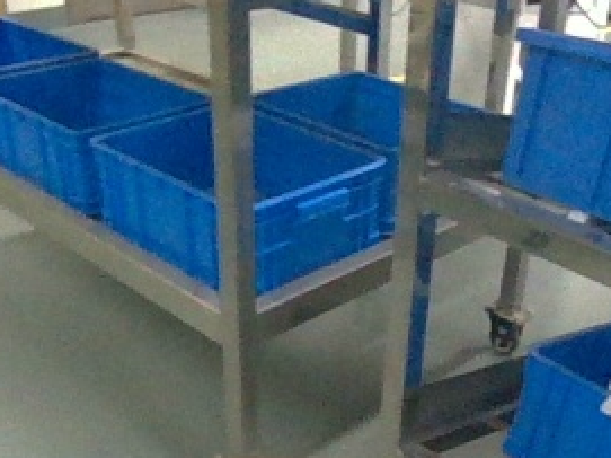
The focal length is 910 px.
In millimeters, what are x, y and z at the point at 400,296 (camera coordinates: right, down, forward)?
(121, 89, 1166)

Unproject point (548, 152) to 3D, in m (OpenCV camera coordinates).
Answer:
(0.271, -0.084, 1.021)

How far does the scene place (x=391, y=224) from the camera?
161.9 cm

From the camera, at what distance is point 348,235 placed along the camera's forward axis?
1524 millimetres

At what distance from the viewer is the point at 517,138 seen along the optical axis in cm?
105.0

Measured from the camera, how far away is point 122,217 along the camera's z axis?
63.27 inches

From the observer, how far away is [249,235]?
1.305m

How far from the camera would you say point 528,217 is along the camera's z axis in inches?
39.11

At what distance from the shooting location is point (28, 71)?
2.025 meters

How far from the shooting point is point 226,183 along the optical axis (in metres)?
1.265

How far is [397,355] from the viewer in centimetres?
120.1
